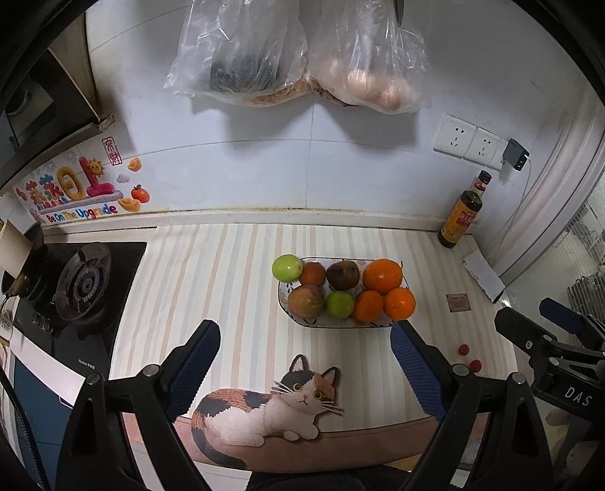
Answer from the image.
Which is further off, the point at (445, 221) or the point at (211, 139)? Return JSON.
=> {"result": "point at (445, 221)"}
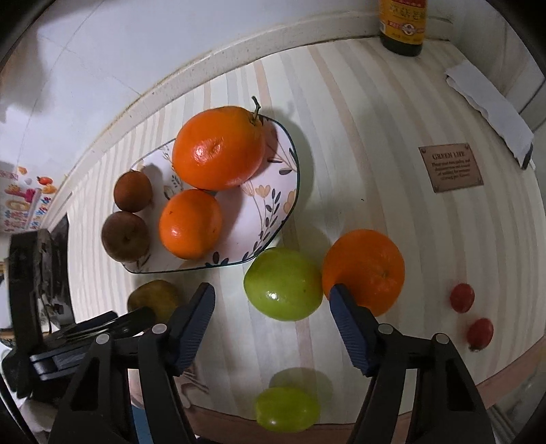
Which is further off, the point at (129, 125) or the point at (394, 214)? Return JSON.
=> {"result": "point at (129, 125)"}
